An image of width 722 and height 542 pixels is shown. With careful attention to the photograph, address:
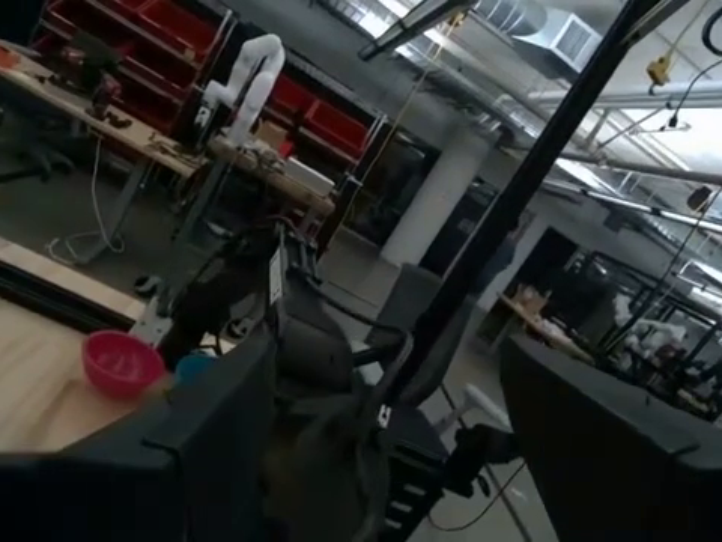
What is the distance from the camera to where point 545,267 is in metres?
5.158

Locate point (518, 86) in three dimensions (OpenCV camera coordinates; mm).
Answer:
(1447, -1699, 4510)

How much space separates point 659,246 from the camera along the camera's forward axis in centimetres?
489.1

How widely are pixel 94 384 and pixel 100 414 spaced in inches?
1.85

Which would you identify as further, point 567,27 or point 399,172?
point 399,172

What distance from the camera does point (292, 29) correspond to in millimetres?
4828

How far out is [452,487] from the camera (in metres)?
0.950

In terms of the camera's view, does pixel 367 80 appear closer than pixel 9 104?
No

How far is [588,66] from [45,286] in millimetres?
930

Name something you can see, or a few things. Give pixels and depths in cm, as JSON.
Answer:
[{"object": "pink bowl", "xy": [122, 363], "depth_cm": 71.1}]

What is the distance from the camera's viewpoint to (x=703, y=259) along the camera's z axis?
182.26 inches

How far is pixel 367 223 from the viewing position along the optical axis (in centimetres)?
552.7

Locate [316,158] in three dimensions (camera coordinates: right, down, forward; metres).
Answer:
(-0.418, -1.050, 4.579)

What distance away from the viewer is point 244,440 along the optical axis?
0.081 m

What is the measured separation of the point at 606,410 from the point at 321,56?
5.349 m

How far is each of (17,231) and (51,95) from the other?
0.801 metres

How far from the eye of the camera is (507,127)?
17.511ft
